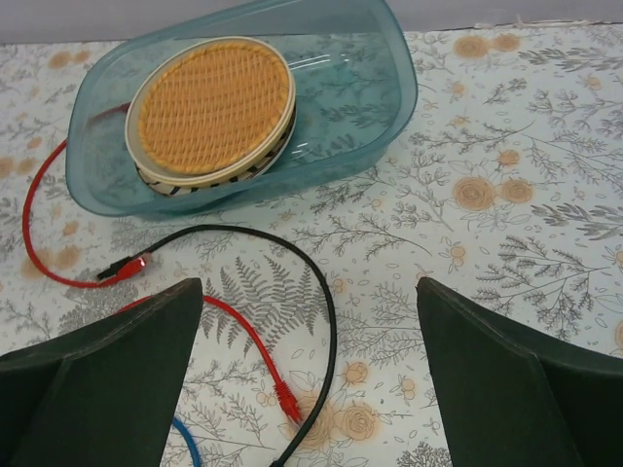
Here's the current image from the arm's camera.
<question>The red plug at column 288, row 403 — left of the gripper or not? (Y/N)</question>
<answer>Y</answer>
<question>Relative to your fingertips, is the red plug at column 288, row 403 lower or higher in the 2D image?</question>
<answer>lower</answer>
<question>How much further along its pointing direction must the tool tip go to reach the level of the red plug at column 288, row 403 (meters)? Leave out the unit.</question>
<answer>0.019</answer>
